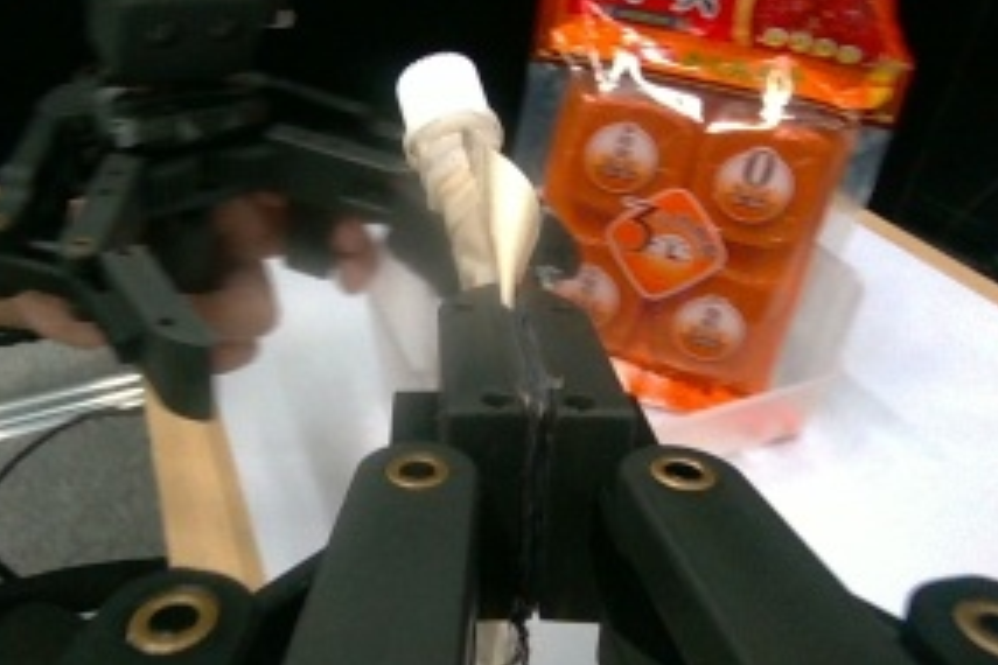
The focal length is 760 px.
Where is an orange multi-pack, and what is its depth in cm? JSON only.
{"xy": [723, 47], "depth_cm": 38.0}
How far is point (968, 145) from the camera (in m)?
1.33
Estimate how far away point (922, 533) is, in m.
0.36
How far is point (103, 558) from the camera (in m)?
1.15
